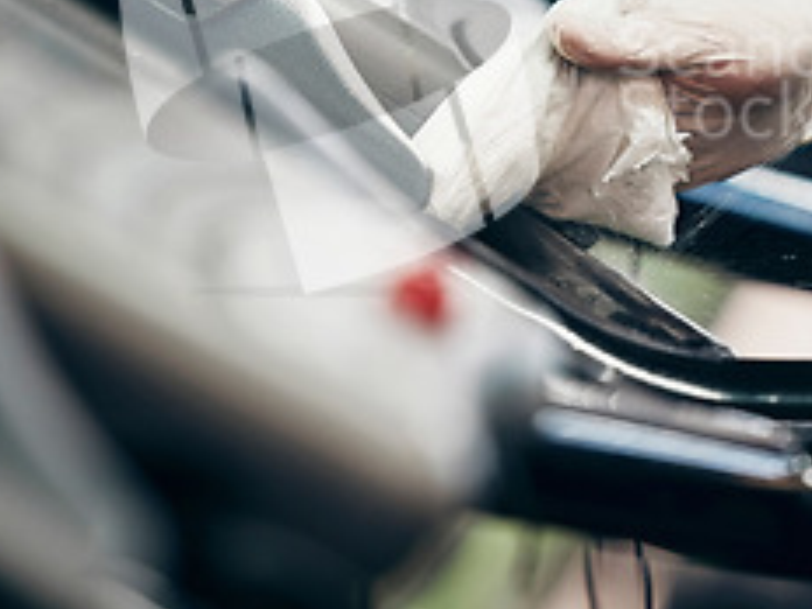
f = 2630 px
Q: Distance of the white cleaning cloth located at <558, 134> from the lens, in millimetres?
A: 1021 mm
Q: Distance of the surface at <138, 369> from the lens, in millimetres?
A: 804 mm
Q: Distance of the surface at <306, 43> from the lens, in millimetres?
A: 986 mm
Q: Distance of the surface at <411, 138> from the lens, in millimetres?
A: 1000 mm
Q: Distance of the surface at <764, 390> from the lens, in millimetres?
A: 924 mm
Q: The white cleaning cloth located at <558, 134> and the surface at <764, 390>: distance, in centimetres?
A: 14.8 cm
